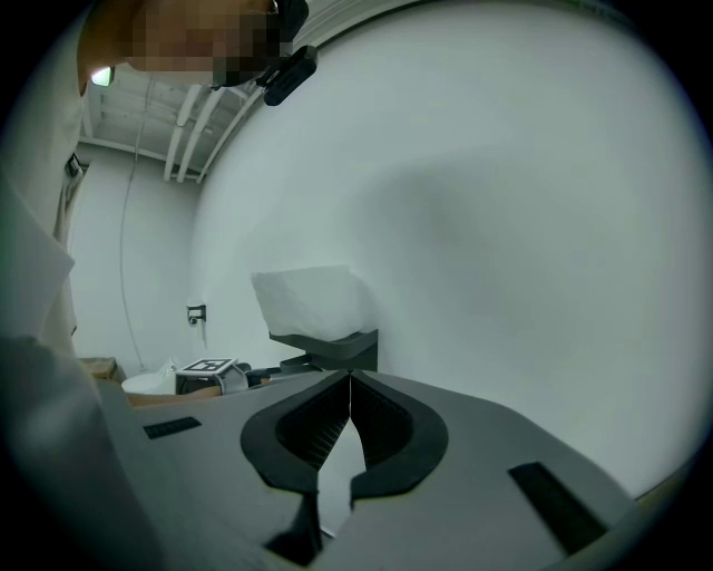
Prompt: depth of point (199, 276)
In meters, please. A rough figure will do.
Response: Roughly 0.95 meters.

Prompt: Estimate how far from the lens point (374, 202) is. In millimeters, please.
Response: Roughly 271 millimeters.

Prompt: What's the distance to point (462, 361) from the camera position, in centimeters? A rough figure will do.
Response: Roughly 19 centimeters.

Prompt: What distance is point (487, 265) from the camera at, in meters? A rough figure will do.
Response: Roughly 0.18 meters.

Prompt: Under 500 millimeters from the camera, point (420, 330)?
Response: Yep.

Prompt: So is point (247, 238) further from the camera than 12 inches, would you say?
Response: Yep.

